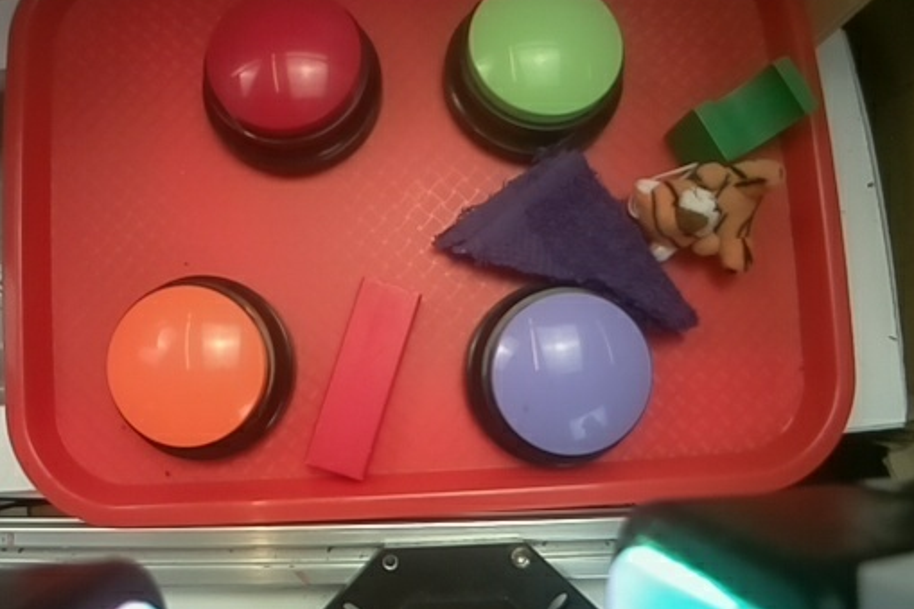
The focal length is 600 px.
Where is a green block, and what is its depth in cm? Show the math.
Location: (742, 114)
Edge pixels: (675, 157), (804, 83)
Apparent size = sqrt((804 - 675)^2 + (157 - 83)^2) = 149 px
True size: about 7.0 cm
Distance = focal length * true size / apparent size = 600 * 7.0 / 149 = 28.2 cm
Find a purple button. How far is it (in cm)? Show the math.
Location: (570, 369)
Edge pixels: (471, 376), (652, 376)
Apparent size = 652 - 471 = 181 px
True size: about 8.1 cm
Distance = focal length * true size / apparent size = 600 * 8.1 / 181 = 26.9 cm
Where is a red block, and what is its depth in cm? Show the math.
Location: (363, 378)
Edge pixels: (332, 473), (391, 286)
Apparent size = sqrt((391 - 332)^2 + (473 - 286)^2) = 196 px
True size: about 9.2 cm
Distance = focal length * true size / apparent size = 600 * 9.2 / 196 = 28.2 cm
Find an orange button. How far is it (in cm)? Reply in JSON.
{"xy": [191, 365], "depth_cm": 25.8}
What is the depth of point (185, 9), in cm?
29.8
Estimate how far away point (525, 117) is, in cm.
27.5
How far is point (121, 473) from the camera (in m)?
0.285
